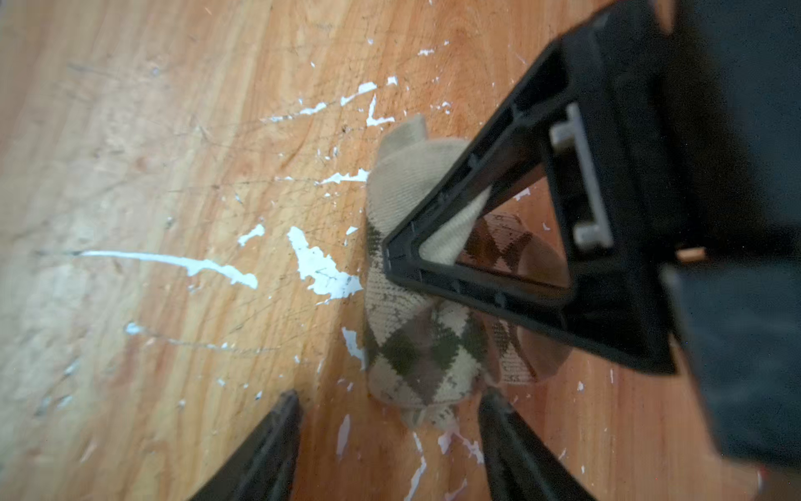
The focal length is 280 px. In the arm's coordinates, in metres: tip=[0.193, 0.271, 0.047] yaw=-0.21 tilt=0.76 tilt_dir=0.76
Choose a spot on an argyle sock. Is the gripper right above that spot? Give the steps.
Argyle sock: at (416, 347)
Spot straight below the gripper: (363, 383)
Gap right in the picture ~ 0.013 m
Gap up in the picture ~ 0.016 m
Picture right, in the arm's axes = (cos(yaw), sin(yaw)) = (cos(-0.21), sin(-0.21)) = (0.978, -0.208)
Picture up, in the arm's axes = (-sin(yaw), cos(yaw)) = (0.208, 0.978)
Move = gap right * picture right + gap up * picture up = 0.013 * (0.978, -0.208) + 0.016 * (0.208, 0.978) = (0.016, 0.013) m
Goal = tip + move = (0.193, 0.271) + (0.016, 0.013) = (0.209, 0.284) m
Distance to move = sqrt(0.016**2 + 0.013**2) = 0.021 m
Lined up (within 0.02 m)? 0.021 >= 0.02, so no
